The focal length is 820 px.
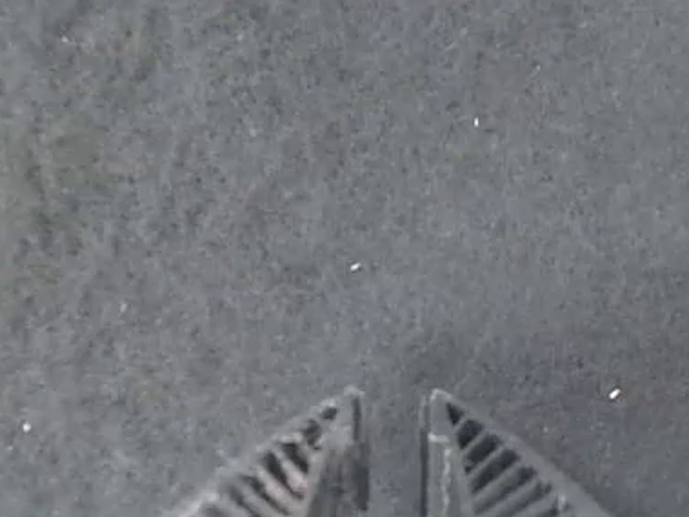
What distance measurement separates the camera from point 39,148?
0.523ft

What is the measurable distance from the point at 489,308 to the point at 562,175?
27 millimetres

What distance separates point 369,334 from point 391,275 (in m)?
0.011

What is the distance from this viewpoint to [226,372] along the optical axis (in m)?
0.150

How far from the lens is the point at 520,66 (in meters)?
0.146

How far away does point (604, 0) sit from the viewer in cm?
14.5

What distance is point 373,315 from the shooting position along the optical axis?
14.7 cm

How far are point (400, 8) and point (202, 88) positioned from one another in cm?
3.9

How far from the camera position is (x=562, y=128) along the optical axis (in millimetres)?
144

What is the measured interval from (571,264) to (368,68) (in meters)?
0.051

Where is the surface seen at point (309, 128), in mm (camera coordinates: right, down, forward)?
(-6, -23, 152)

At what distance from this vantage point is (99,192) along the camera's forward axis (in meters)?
0.157

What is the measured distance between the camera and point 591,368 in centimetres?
13.9

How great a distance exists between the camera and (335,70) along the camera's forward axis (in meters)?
0.152

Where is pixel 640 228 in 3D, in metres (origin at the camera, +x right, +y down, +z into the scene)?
(0.051, -0.005, 0.140)

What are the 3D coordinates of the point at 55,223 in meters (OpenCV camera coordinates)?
(-0.052, -0.006, 0.158)
